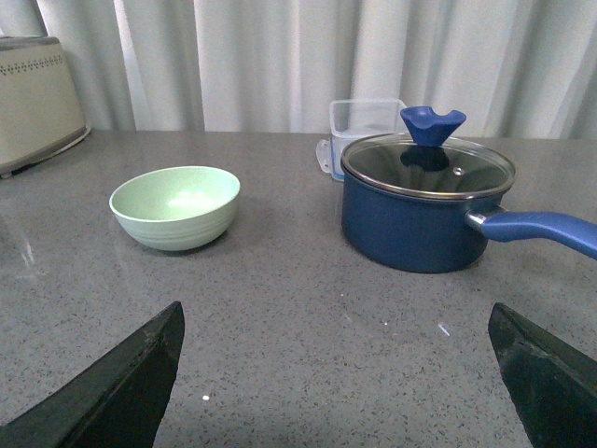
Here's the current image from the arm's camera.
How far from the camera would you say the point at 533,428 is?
8 centimetres

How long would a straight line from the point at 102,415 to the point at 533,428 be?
9 centimetres

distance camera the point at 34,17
69 centimetres

